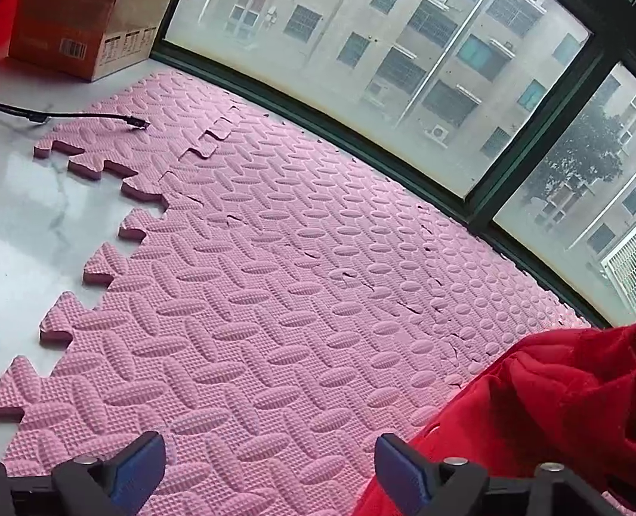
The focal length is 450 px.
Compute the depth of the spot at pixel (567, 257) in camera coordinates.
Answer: approximately 74.6 centimeters
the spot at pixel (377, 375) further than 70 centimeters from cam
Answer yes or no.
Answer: no
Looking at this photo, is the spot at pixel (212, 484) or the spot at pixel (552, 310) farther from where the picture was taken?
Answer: the spot at pixel (552, 310)
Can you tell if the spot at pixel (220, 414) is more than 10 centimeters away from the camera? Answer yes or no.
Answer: yes
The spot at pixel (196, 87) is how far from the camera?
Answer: approximately 56.7 centimeters
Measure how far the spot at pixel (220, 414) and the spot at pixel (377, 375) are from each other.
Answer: approximately 13.4 centimeters
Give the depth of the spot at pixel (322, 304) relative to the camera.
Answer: approximately 35.0 centimeters
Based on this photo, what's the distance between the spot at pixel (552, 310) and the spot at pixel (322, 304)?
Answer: approximately 48.8 centimeters
